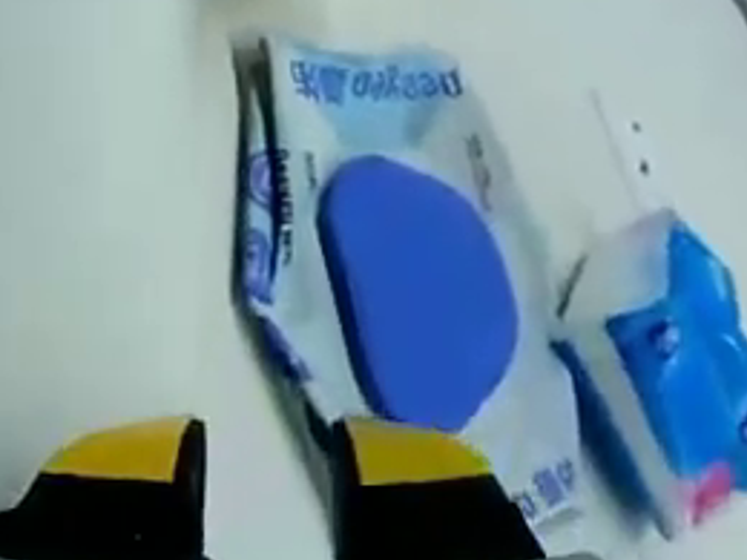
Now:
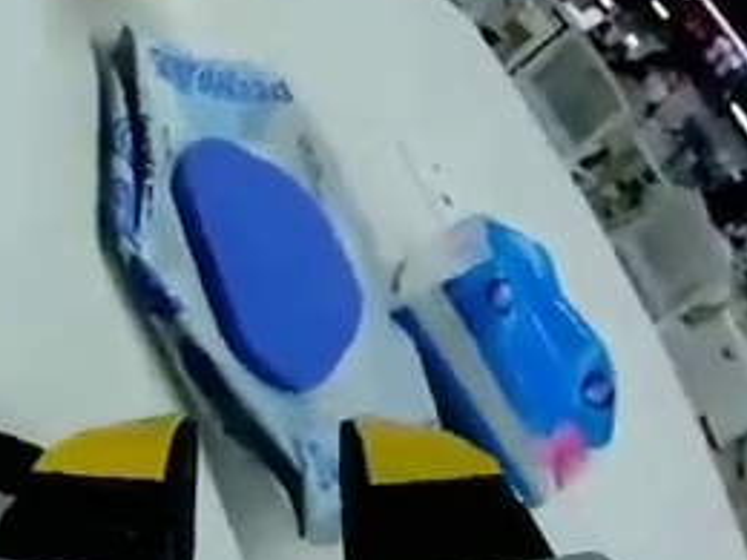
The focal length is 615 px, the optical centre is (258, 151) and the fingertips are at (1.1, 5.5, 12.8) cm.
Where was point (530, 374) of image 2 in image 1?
[686, 416]
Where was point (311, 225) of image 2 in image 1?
[472, 245]
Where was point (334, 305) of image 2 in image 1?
[486, 340]
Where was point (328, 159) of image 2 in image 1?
[499, 161]
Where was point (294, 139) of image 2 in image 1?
[462, 141]
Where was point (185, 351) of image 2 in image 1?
[312, 422]
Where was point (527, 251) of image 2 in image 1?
[710, 272]
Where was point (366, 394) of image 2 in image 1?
[506, 438]
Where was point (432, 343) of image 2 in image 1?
[589, 379]
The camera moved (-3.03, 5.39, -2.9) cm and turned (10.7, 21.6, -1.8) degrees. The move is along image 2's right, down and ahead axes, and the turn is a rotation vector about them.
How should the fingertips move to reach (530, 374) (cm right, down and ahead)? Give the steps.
Match in image 1: (686, 416)
Lens distortion: too large to triangulate
Depth by eye ≈ 26.2 cm
Right of the camera ≈ 13.1 cm
Down from the camera ≈ 10.8 cm
Offset = (right, down, depth) - fingertips = (13.1, 10.8, 26.2) - (1.1, 5.5, 12.8) = (12.0, 5.3, 13.4) cm
Would closing now pinch that exact spot? no
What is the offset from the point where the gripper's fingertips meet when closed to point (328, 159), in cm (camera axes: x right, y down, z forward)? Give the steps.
Match in image 1: (499, 161)
Lens distortion: small
Without the rotation = (499, 161) rotated by (-10.7, -21.6, 1.8) degrees = (255, 278)
Shift in y = 278 - 159 = 119 px
Pixels from centre = 278 - 151 = 127 px
Depth = (focal length · move down - pixels from centre · move ahead) / shift = (615 · 5.39 - 127 · (-2.9)) / 119 = (3314.85 - (-368.3)) / 119 = 3683.15 / 119 = 31.0 cm
Right of the camera = (x - centre x) · depth / focal length = (328 - 258) · 31.0 / 615 = 3.5 cm
Down from the camera = (y - centre y) · depth / focal length = (159 - 151) · 31.0 / 615 = 0.4 cm
Offset = (right, down, depth) - fingertips = (3.5, 0.4, 31.0) - (1.1, 5.5, 12.8) = (2.4, -5.1, 18.2) cm
Would closing now pinch that exact spot? no
